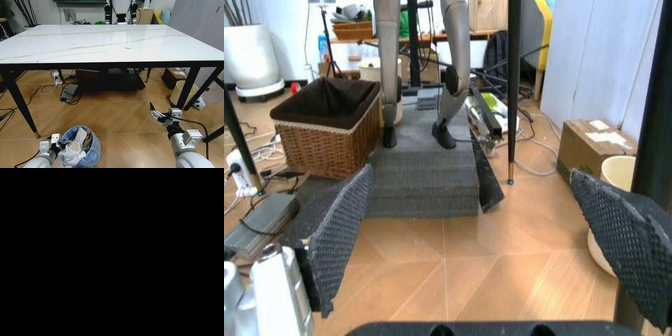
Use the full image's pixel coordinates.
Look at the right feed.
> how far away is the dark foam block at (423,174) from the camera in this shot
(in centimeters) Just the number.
106.3
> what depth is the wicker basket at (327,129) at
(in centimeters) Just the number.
93.2
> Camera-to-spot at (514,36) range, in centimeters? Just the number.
90.2
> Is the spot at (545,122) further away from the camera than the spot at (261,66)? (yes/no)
No.
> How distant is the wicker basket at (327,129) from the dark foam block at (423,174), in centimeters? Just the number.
43.0
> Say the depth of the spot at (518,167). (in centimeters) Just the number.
130.6
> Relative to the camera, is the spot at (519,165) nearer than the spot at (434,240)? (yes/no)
No.
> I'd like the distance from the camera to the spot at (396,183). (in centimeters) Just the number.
101.4
